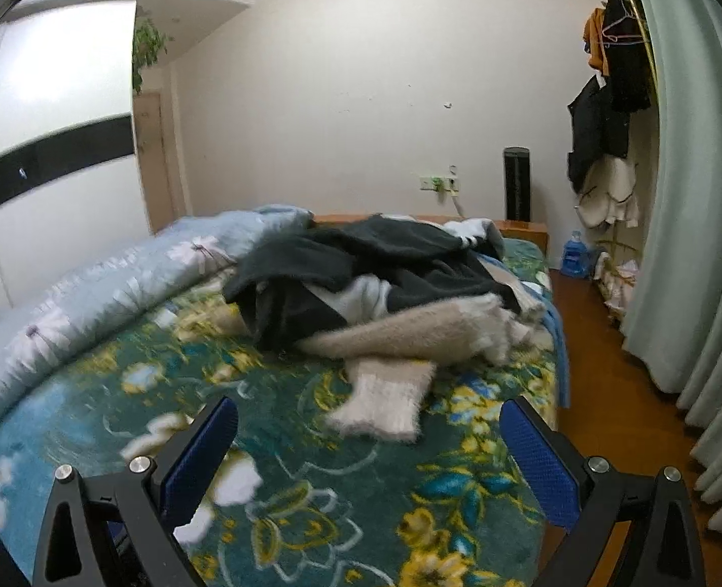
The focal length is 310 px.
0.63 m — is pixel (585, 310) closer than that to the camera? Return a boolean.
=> False
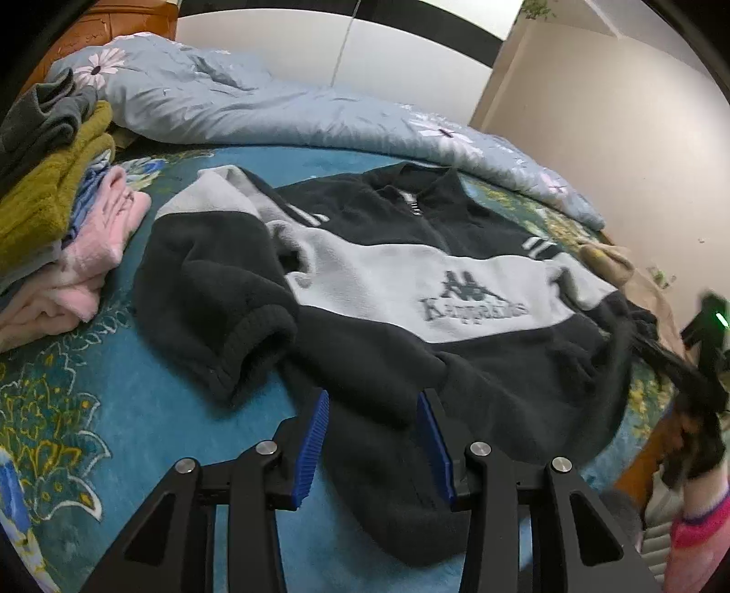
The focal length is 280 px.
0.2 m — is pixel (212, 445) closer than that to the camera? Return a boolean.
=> True
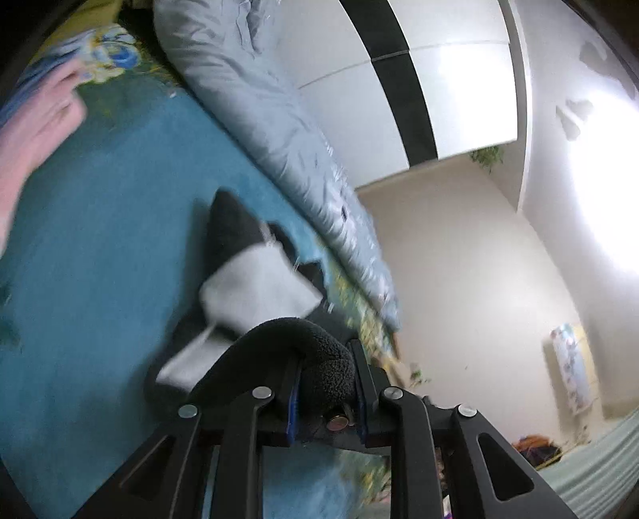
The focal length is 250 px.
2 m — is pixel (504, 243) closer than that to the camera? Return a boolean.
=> False
